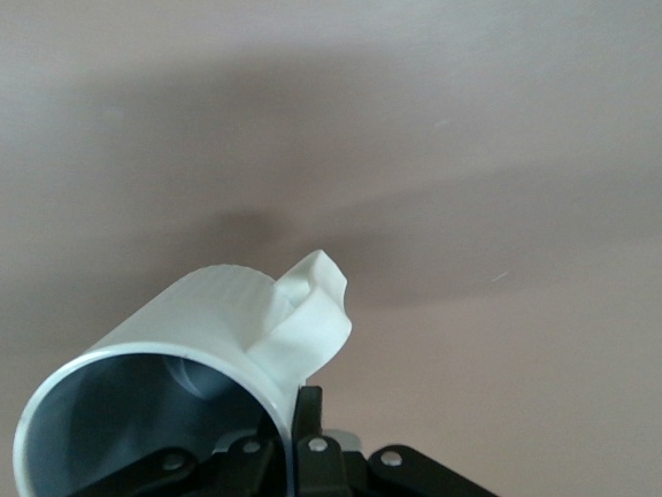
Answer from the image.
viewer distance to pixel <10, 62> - 25.5 centimetres
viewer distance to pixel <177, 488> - 10.4 centimetres
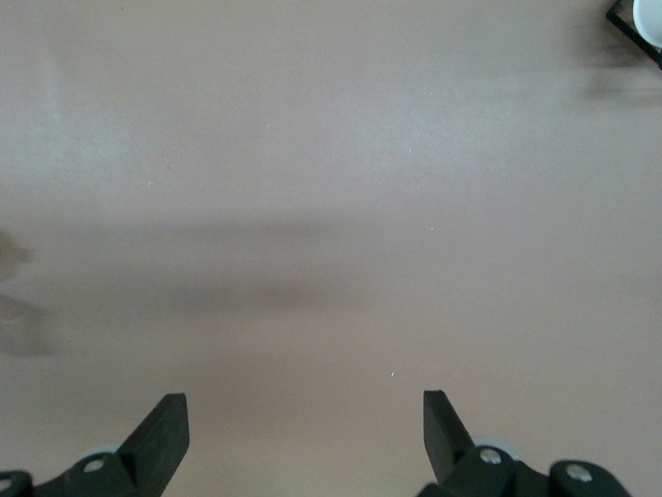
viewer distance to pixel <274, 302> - 59.3 centimetres
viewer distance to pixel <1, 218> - 58.4 centimetres
